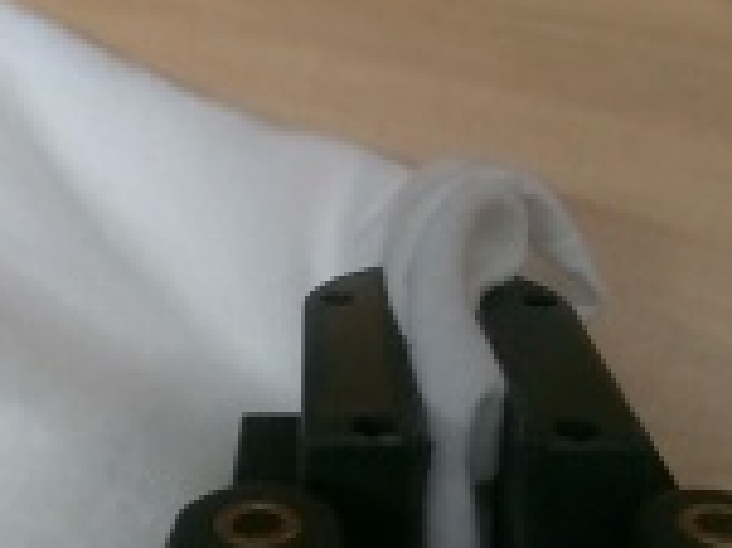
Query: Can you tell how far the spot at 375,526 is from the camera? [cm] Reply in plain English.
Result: Measured from the camera, the spot at 375,526 is 7.7 centimeters away.
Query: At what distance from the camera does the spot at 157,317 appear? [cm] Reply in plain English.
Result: The z-distance from the camera to the spot at 157,317 is 12.8 centimeters.
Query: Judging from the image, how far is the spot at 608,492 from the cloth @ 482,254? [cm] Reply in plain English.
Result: The cloth @ 482,254 lies at a distance from the spot at 608,492 of about 3.2 centimeters.
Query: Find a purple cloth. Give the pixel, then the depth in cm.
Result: The camera can't see the purple cloth from here.
